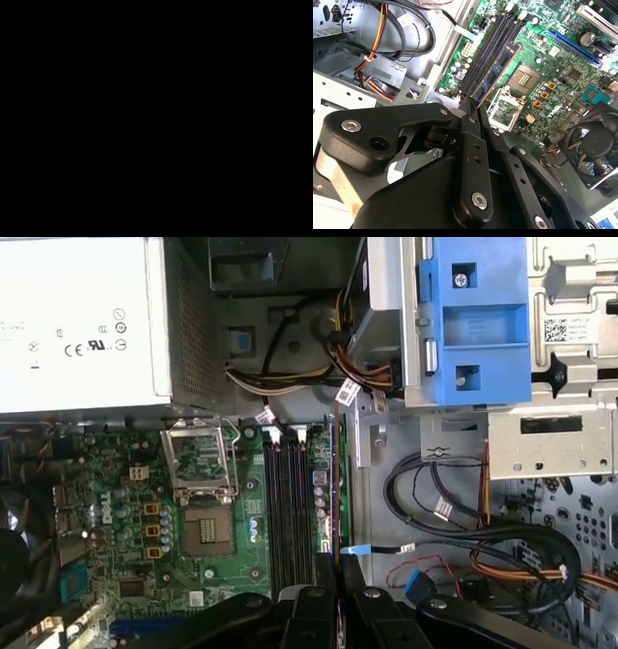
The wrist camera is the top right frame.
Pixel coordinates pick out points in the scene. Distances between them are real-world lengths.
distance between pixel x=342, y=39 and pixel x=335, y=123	0.232 m.
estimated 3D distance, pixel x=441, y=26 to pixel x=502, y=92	0.139 m.
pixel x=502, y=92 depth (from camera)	0.314 m.
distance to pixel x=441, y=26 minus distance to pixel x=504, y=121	-0.061 m.
